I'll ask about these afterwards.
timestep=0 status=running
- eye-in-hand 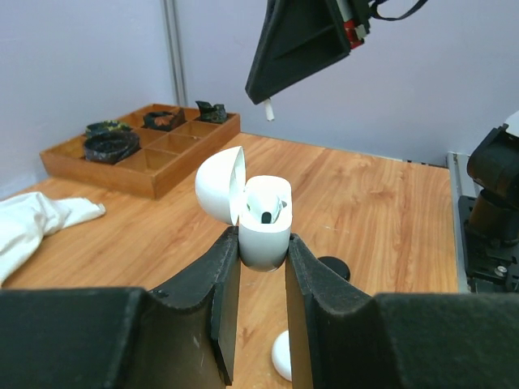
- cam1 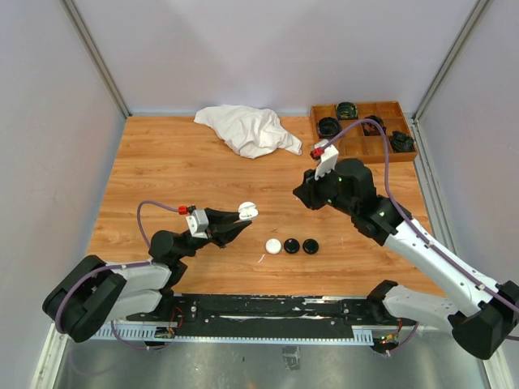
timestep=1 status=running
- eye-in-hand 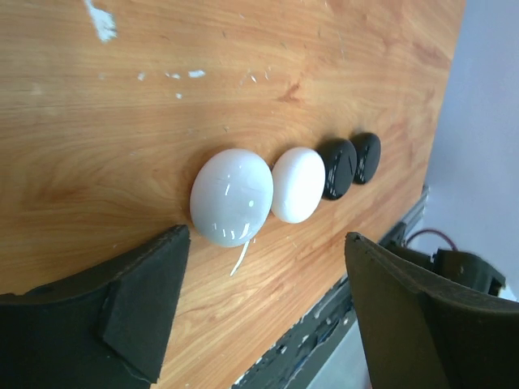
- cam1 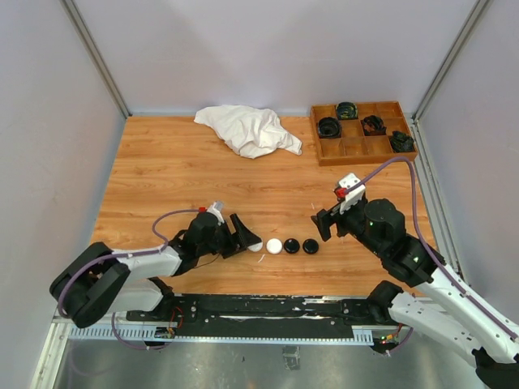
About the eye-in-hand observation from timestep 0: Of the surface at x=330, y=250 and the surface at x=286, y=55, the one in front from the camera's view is the surface at x=286, y=55.
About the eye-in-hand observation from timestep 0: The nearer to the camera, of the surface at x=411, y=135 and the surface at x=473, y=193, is the surface at x=473, y=193.
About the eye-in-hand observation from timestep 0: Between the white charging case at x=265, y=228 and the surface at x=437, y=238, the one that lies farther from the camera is the surface at x=437, y=238.
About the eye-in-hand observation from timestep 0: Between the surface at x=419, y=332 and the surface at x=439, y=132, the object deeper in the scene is the surface at x=439, y=132.
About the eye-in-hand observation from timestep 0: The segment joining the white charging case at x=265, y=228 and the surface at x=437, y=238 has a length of 42.8cm.
